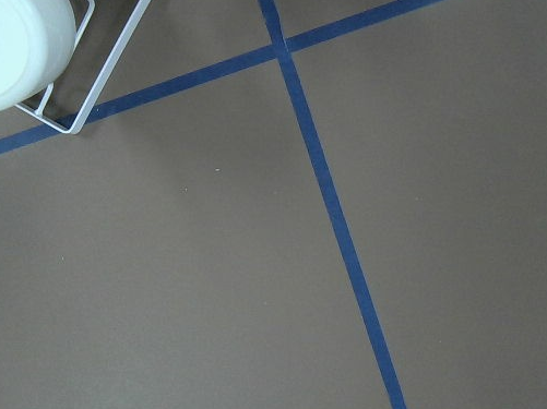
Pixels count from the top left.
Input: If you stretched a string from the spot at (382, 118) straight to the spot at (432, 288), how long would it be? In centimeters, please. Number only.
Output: 12.3
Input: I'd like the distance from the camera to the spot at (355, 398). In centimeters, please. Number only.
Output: 36.8
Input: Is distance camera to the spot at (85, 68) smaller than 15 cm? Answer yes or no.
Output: No
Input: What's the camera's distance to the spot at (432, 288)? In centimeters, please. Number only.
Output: 35.9
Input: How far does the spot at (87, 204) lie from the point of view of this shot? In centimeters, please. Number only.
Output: 35.1
